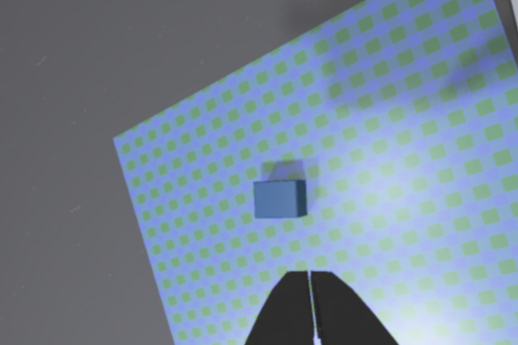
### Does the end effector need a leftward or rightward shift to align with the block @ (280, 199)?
left

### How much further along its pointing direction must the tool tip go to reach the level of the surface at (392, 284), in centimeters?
9.5 centimeters

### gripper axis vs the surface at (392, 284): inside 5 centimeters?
no

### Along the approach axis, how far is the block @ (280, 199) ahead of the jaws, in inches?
4.7 inches

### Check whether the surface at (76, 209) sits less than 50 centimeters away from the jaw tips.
yes

